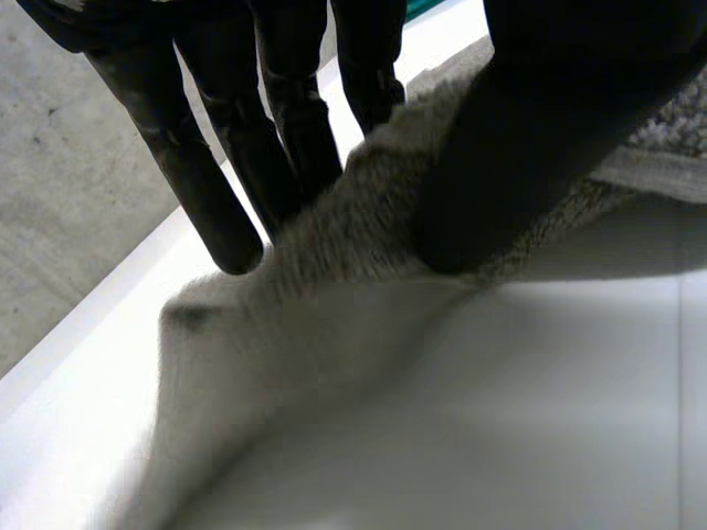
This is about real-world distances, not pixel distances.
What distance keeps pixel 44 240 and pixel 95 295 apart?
3.47 inches

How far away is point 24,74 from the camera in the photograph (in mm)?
469

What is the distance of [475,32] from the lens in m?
0.32

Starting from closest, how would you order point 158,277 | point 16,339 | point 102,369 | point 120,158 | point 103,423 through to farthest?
1. point 103,423
2. point 102,369
3. point 158,277
4. point 16,339
5. point 120,158

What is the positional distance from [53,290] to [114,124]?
21.5 cm

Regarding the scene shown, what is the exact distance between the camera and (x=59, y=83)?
49.2 centimetres

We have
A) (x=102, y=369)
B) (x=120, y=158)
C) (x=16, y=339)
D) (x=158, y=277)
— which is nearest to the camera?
(x=102, y=369)

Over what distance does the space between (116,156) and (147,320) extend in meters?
0.35

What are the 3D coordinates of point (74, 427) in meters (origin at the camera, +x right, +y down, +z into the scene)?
(-0.140, 0.080, 0.215)

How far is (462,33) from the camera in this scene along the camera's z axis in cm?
34.2

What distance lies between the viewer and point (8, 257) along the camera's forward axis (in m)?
0.44

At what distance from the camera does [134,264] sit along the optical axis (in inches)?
17.85

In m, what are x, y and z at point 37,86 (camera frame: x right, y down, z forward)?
(-0.352, -0.202, 0.476)

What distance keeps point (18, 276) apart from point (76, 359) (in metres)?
0.21

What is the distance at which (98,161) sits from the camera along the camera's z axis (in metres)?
0.52

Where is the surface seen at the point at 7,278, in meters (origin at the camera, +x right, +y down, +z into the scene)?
(-0.356, 0.010, 0.441)

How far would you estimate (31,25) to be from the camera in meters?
0.48

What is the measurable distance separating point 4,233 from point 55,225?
46 mm

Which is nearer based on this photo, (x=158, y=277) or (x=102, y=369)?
(x=102, y=369)

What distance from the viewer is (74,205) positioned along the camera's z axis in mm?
491

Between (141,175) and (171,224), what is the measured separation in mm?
108

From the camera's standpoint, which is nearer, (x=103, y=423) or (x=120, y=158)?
(x=103, y=423)

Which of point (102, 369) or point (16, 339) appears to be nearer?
point (102, 369)
